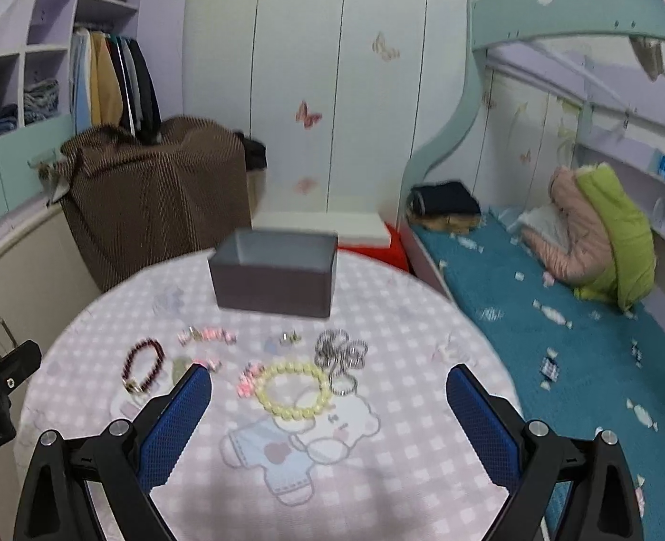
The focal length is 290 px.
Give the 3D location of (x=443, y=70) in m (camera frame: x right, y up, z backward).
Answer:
(0.543, 0.985, -1.116)

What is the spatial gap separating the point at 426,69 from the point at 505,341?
124.0 cm

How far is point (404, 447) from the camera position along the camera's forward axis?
0.205 metres

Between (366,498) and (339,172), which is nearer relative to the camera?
(366,498)

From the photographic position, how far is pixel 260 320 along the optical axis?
0.336 metres

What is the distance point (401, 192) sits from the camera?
4.779 ft

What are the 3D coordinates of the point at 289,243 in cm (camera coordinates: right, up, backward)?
(-5.8, 3.6, -39.4)

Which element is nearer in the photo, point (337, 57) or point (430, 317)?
point (430, 317)

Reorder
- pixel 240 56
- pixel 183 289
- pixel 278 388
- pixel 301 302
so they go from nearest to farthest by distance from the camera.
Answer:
pixel 278 388
pixel 301 302
pixel 183 289
pixel 240 56

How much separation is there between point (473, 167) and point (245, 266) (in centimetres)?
147.0

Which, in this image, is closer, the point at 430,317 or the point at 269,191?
the point at 430,317

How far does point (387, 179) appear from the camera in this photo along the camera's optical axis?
4.689 feet

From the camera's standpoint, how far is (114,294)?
0.355 m

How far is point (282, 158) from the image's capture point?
4.445 feet

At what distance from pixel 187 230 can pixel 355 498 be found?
2.356 ft

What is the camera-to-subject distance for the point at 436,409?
0.775 feet

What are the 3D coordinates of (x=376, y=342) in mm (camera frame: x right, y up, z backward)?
(48, -78, -311)

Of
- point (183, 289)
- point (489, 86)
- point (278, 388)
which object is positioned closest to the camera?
point (278, 388)

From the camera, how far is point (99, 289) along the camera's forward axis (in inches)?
32.08

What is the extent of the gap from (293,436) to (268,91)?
4.564 feet

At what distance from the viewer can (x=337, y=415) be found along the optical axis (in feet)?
0.766

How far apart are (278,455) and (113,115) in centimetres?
122.5

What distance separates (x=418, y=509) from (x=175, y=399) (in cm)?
19.3
